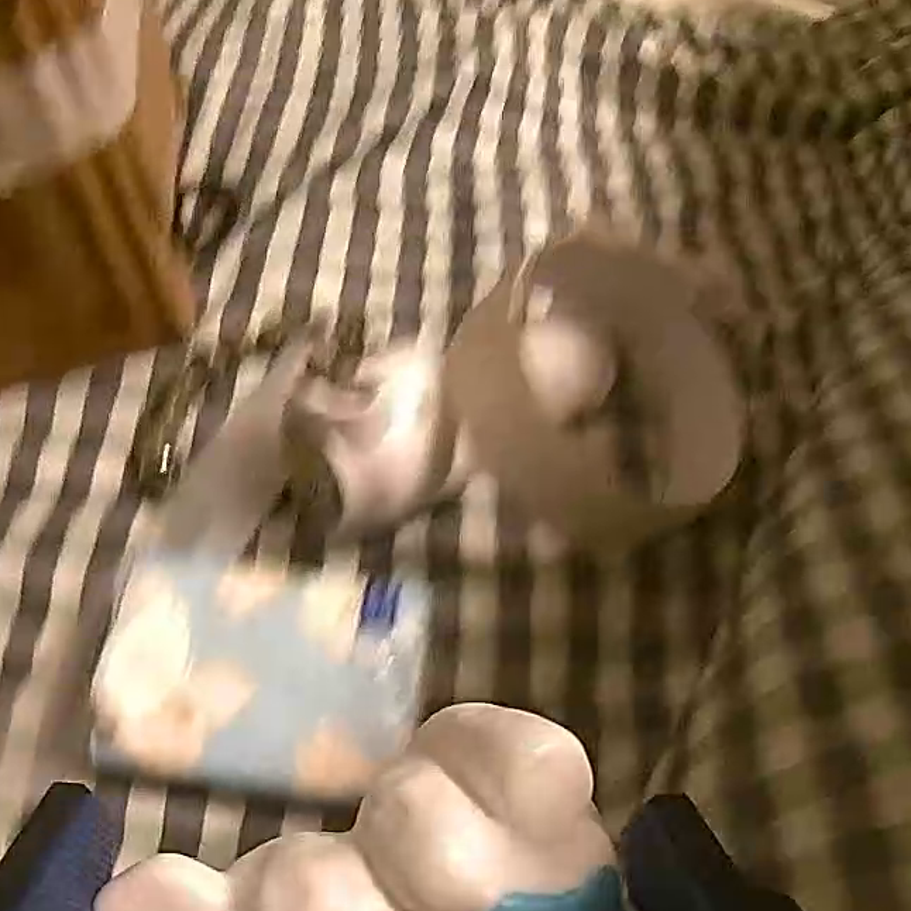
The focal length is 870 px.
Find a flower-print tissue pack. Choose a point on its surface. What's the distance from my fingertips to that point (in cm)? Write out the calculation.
Where the fingertips would meet: at (376, 808), depth ~ 12.9 cm
Flower-print tissue pack: at (243, 677), depth ~ 19.1 cm
Forward = object depth - fingertip depth = 19.1 - 12.9 = 6.2 cm
Right of the fingertips ~ -2.9 cm
Down from the fingertips ~ -1.2 cm
Straight-line distance = sqrt(forward**2 + right**2 + down**2) = sqrt(6.2**2 + (-2.9)**2 + (-1.2)**2) = 6.9 cm
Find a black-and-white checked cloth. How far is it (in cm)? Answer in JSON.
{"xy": [391, 116], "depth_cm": 31.7}
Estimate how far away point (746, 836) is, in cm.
14.0
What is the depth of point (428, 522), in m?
0.237
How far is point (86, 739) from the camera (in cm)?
20.7
